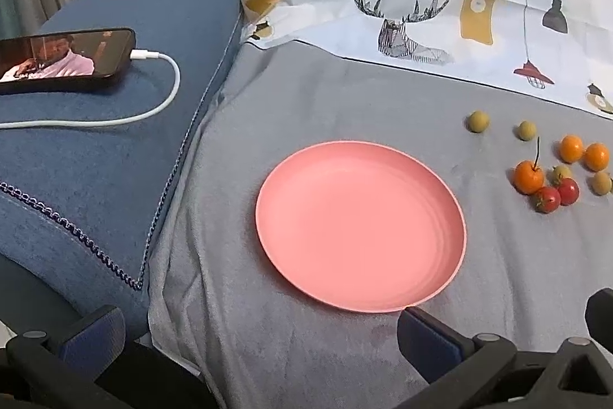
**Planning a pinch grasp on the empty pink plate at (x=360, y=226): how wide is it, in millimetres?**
202 millimetres

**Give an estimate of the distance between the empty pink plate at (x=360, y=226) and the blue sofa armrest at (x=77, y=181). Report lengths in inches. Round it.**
10 inches

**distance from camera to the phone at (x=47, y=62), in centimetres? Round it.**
30 centimetres

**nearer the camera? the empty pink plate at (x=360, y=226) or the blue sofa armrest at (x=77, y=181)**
The blue sofa armrest

